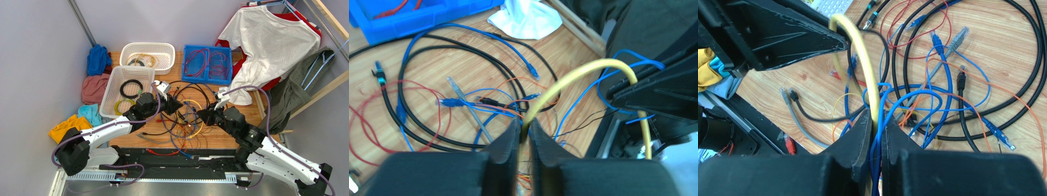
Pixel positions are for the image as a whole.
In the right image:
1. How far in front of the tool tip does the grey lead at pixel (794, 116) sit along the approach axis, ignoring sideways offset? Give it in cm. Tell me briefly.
Approximately 15.4 cm.
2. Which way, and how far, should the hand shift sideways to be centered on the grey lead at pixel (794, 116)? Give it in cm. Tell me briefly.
From here, 16.0 cm to the left.
